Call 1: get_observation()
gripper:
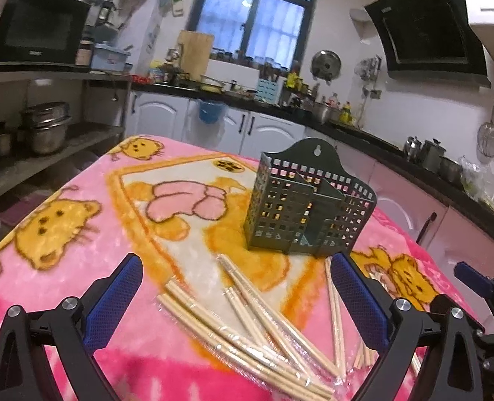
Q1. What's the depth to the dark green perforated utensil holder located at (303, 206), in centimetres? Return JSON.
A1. {"answer_cm": 29.3}

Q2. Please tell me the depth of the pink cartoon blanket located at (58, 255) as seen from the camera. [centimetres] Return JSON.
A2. {"answer_cm": 18.7}

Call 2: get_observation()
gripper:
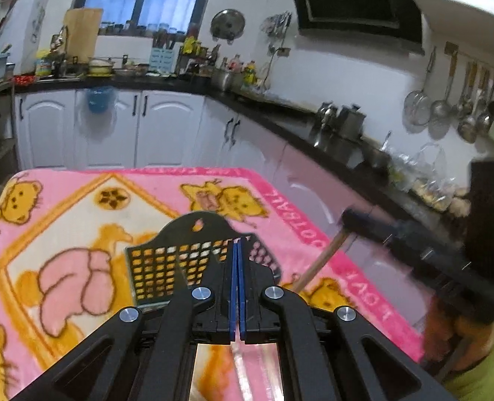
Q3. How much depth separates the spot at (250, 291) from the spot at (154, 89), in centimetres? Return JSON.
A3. {"answer_cm": 107.1}

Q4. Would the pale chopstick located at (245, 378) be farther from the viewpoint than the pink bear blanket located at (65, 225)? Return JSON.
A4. {"answer": false}

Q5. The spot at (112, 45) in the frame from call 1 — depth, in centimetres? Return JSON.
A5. {"answer_cm": 101.2}

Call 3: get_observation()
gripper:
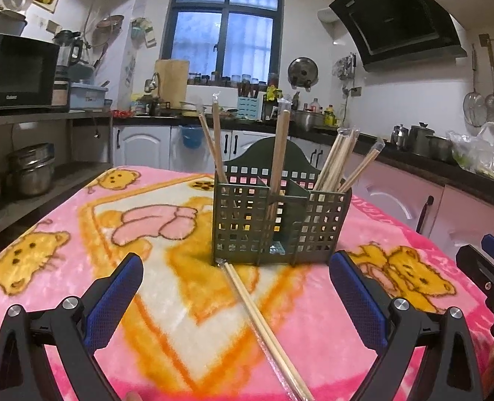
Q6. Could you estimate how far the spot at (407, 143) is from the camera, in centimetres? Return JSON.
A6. {"answer_cm": 92.9}

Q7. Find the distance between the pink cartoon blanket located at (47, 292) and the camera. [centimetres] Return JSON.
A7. {"answer_cm": 16.2}

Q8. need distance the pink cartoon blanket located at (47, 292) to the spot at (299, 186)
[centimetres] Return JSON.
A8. {"answer_cm": 33.3}

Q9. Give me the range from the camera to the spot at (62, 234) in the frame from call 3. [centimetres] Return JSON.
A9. {"answer_cm": 27.1}

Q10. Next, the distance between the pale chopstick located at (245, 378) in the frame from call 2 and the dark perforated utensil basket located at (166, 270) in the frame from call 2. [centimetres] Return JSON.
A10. {"answer_cm": 18.0}

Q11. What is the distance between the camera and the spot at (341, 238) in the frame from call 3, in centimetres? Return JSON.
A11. {"answer_cm": 38.8}

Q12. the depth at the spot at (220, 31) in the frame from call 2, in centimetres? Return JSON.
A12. {"answer_cm": 153.3}

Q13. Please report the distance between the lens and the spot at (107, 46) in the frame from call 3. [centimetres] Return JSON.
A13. {"answer_cm": 129.4}

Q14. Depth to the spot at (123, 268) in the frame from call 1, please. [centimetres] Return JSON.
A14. {"answer_cm": 8.7}

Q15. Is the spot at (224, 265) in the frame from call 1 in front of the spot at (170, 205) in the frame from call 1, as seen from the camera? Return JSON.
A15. {"answer": true}

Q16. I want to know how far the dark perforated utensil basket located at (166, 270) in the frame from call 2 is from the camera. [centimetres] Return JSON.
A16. {"answer_cm": 26.8}

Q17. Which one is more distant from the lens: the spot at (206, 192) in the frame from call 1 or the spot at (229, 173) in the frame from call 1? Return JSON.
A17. {"answer": "spot at (229, 173) in the frame from call 1"}

